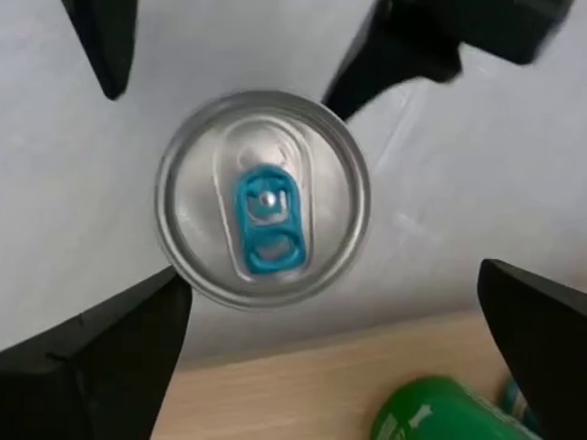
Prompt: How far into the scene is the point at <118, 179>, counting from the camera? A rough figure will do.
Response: I'd say 212mm.

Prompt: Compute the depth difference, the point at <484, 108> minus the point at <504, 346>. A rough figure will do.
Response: It's 159mm farther away.

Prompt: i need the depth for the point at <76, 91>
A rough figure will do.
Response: It's roughly 206mm from the lens.

